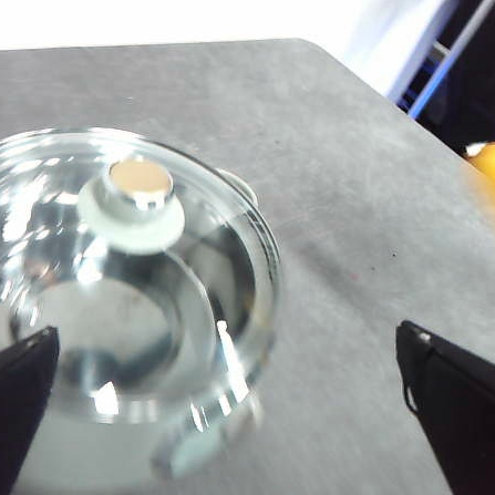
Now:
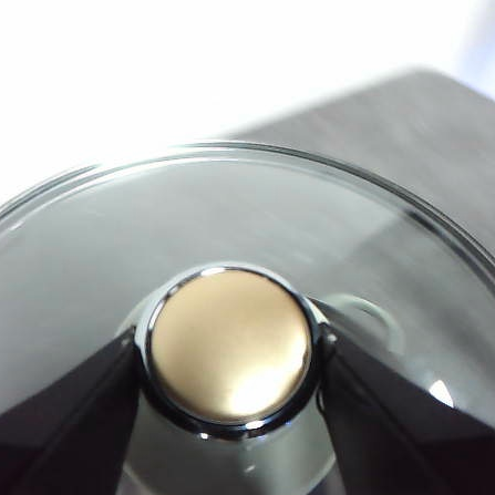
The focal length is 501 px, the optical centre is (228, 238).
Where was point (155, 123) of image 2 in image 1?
[41, 7]
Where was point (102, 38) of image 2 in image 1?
out of view
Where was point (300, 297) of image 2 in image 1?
moved
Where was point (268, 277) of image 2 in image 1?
moved
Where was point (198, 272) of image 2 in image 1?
moved
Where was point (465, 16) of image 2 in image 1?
[348, 1]
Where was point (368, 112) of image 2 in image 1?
[254, 61]
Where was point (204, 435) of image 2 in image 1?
moved
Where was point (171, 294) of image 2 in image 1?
moved
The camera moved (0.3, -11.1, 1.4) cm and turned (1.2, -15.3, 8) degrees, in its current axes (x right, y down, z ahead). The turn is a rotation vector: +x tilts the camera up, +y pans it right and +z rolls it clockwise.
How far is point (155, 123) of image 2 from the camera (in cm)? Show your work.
Match in image 1: (41, 7)
Lens distortion: small
Corrected for the turn = (41, 7) rotated by (-1.2, 15.3, -8) degrees = (157, 52)
Parallax in y = 52 - 123 = -71 px
Pixels from centre = 52 - 238 = -186 px
Depth = (focal length * move down - pixels from centre * move ahead) / parallax = (501 * (-11.1) - (-186) * 1.4) / (-71) = (-5561.1 - (-260.4)) / (-71) = -5300.7 / (-71) = 74.7 cm
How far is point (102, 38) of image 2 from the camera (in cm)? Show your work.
Match in image 1: out of view, so can't triangulate
Estimated depth ≈ 60.8 cm
